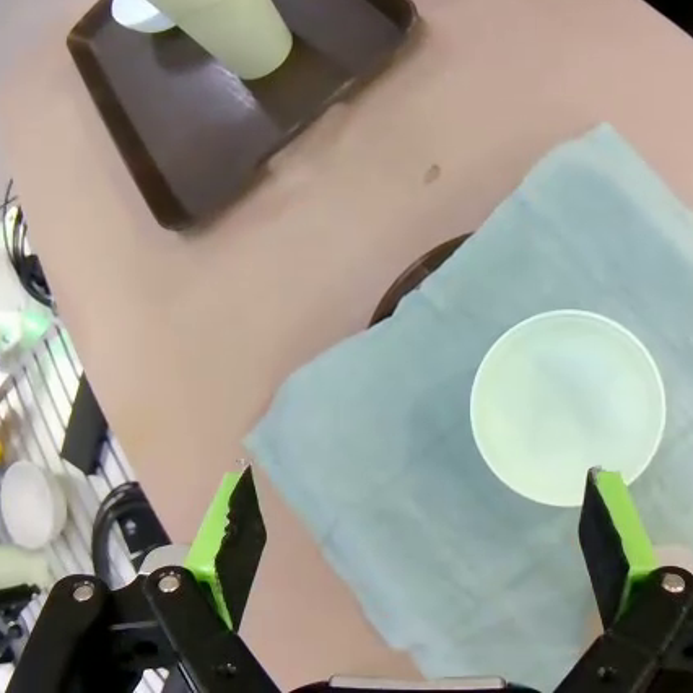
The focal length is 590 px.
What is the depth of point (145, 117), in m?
0.522
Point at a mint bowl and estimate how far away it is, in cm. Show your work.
Location: (570, 405)
Endpoints: (477, 445), (657, 367)
Span in pixels = √((657 - 477)² + (445 - 367)²) = 196 px
True span ≈ 11.4 cm
Depth = focal length × true span / span in pixels = 590 × 11.4 / 196 = 34.3 cm
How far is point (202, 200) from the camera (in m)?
0.485
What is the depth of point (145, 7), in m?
0.488
